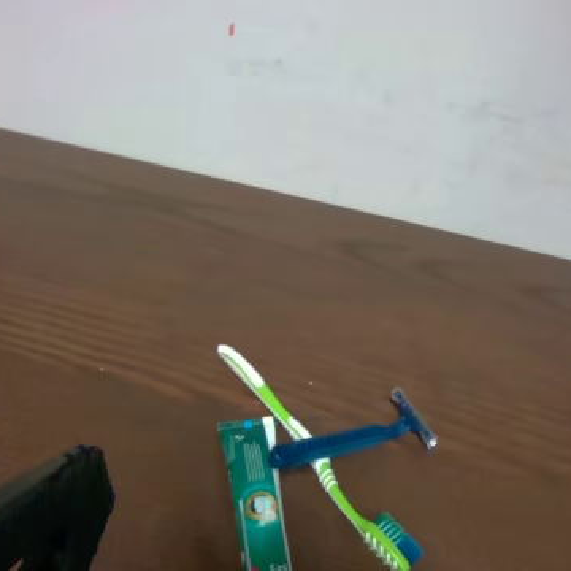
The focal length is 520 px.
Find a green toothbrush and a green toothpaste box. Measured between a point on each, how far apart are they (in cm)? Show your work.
Green toothbrush: at (386, 536), depth ≈ 25.8 cm
Green toothpaste box: at (248, 436), depth ≈ 29.2 cm
Gap across the image ≈ 8.6 cm
Depth gap = 29.2 − 25.8 = 3.4 cm
Distance = √(gap across the image² + depth gap²) = √(8.6² + 3.4²) = 9.2 cm
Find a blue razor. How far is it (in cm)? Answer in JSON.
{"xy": [294, 454], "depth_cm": 28.4}
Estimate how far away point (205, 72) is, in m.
0.56
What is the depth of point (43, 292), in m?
0.38
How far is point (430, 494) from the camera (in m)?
0.30
